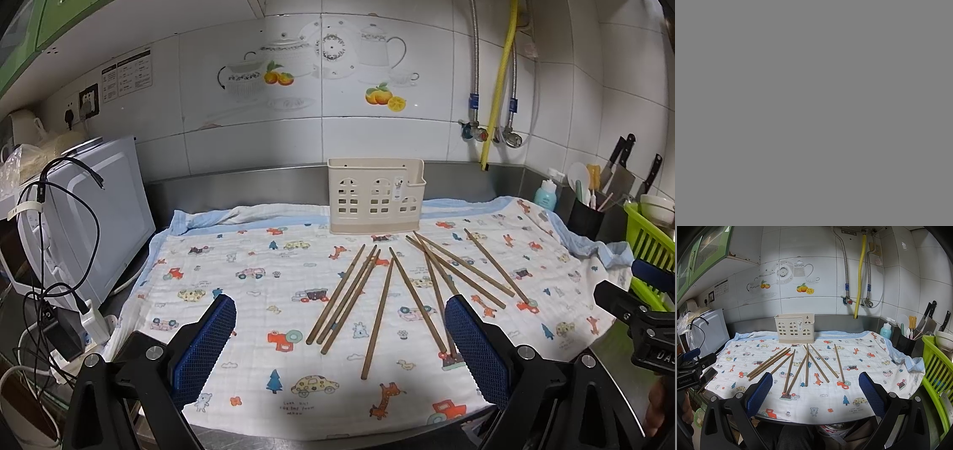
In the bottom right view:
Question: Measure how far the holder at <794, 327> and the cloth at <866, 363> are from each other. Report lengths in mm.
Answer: 364

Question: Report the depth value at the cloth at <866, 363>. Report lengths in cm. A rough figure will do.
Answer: 39

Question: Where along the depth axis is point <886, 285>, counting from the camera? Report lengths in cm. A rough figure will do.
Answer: 49

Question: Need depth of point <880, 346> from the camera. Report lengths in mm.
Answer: 493

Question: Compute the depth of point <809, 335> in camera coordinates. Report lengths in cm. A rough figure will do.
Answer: 52

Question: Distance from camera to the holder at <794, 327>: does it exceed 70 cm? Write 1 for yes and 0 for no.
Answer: 0

